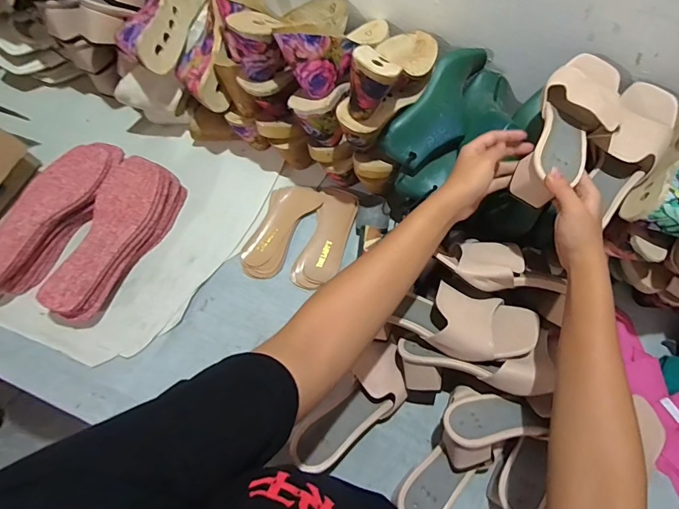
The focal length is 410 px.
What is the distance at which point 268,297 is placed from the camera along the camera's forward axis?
25.23 inches

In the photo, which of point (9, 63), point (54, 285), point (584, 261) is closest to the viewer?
point (584, 261)

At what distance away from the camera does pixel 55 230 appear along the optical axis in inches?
26.03

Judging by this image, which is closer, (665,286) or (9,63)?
(665,286)

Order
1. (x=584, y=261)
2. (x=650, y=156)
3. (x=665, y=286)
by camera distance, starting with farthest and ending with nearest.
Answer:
1. (x=665, y=286)
2. (x=650, y=156)
3. (x=584, y=261)

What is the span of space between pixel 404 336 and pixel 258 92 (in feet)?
1.273

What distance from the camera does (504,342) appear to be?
47.9 cm

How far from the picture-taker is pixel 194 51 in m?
0.629

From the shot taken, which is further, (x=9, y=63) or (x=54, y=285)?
(x=9, y=63)

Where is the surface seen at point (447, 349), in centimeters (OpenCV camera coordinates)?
(13.4, 11.5, 49.8)

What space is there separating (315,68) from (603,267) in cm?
40.1

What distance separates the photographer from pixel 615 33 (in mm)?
457

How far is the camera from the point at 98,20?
0.616m

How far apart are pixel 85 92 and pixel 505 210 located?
795 mm

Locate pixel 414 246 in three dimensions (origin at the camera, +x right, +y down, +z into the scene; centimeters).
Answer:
(7.9, -0.9, 41.4)

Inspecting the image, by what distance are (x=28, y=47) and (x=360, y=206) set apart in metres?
0.630

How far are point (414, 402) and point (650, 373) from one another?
0.343 m

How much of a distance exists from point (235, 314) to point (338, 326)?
0.289 meters

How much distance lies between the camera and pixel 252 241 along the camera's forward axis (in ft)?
2.189

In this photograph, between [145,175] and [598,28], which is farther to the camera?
[145,175]

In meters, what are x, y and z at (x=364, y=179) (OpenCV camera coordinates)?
(0.041, -0.115, 0.606)

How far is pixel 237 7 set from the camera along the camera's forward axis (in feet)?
1.800

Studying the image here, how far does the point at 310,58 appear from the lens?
49.0 cm
